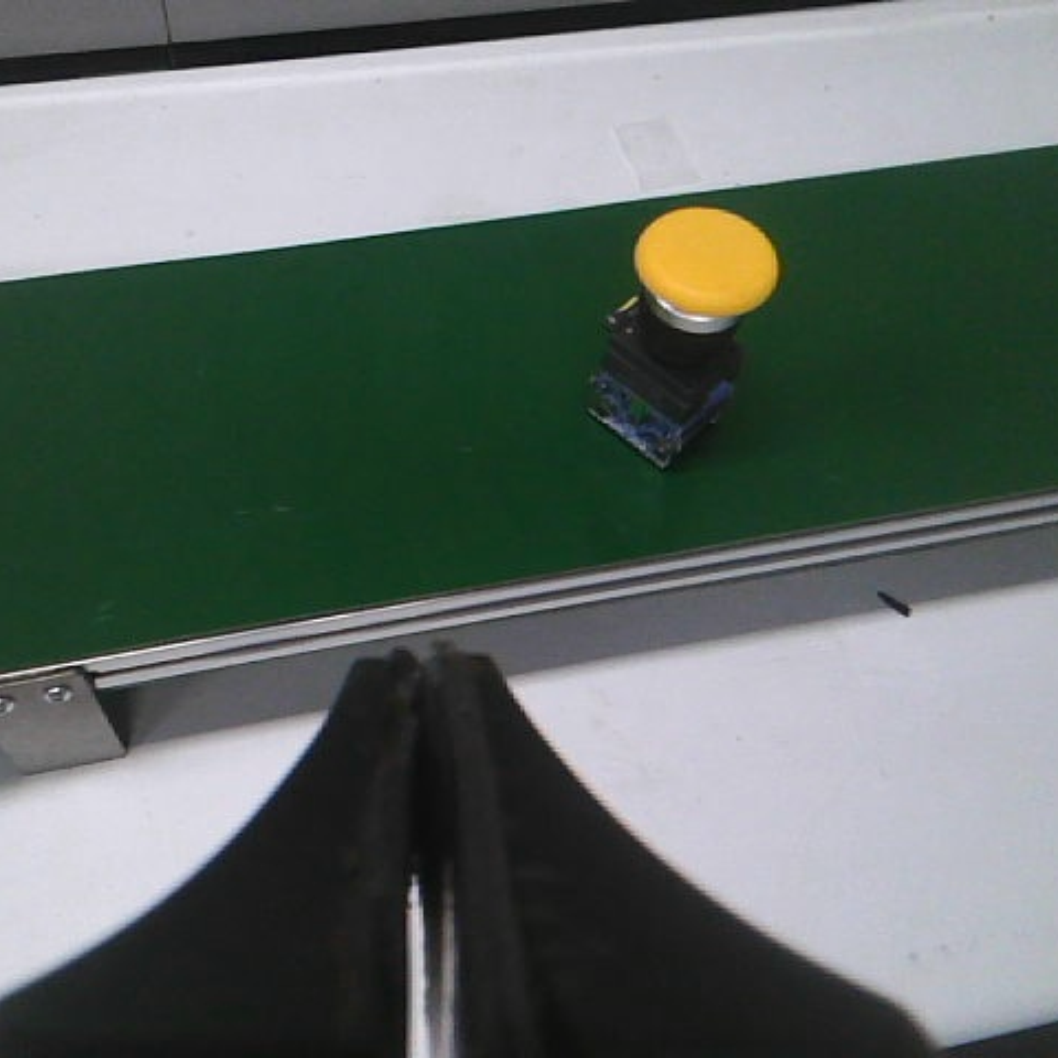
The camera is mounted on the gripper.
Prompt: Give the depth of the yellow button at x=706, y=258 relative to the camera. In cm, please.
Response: 29.2 cm.

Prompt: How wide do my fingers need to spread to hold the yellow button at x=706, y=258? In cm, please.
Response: 3.7 cm.

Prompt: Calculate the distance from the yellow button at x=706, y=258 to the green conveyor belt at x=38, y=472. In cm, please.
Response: 20.9 cm.

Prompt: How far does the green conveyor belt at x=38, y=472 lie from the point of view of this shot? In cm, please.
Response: 33.7 cm.

